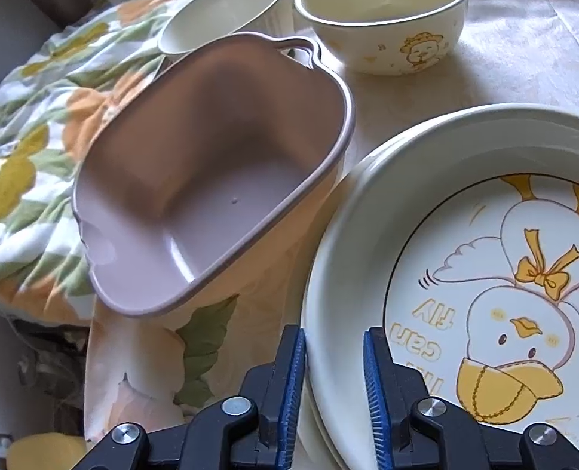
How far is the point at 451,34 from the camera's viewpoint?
18.0cm

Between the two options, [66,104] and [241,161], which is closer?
[241,161]

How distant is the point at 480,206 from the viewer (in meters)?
0.14

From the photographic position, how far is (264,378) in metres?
0.09

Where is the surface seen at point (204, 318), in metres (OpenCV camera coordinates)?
(-0.048, 0.046, 0.197)

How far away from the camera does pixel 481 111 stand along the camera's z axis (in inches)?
5.27

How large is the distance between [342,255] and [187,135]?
15.2 cm

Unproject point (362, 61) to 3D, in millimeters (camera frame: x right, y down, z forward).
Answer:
(43, -108, 208)

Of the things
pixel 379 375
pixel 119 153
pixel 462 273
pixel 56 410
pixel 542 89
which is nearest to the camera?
pixel 379 375

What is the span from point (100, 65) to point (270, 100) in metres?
0.77

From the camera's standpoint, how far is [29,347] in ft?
2.73

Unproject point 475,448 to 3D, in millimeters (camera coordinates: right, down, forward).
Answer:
(36, 43, 58)

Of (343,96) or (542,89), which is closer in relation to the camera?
(343,96)

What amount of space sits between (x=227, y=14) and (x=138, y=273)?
0.24m

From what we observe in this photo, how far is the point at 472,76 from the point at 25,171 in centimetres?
77.8

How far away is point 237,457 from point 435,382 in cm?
8.5

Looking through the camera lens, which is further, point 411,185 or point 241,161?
point 241,161

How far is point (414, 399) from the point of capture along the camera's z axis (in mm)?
77

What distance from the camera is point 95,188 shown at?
20.6 centimetres

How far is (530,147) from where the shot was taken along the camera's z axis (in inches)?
5.26

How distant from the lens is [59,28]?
1.11 metres

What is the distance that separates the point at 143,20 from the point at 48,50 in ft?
1.50

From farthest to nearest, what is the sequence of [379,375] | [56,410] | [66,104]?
1. [56,410]
2. [66,104]
3. [379,375]
